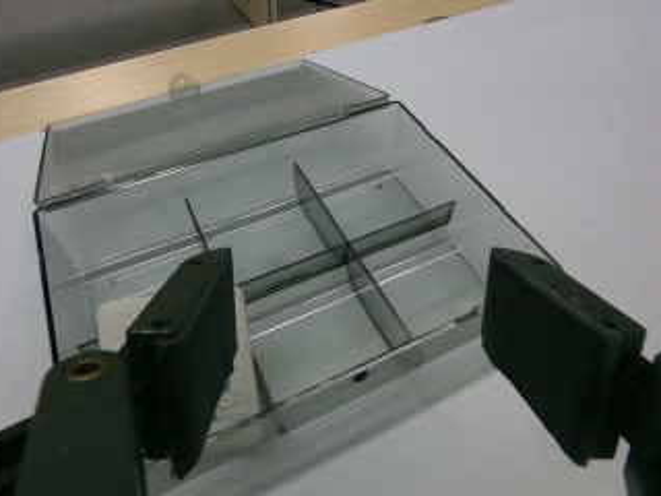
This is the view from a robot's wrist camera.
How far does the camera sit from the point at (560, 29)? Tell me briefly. Depth: 39.0 cm.
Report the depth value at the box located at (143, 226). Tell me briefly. Around 22.4 cm.
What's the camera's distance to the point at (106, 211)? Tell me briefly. 20.9 cm, roughly.
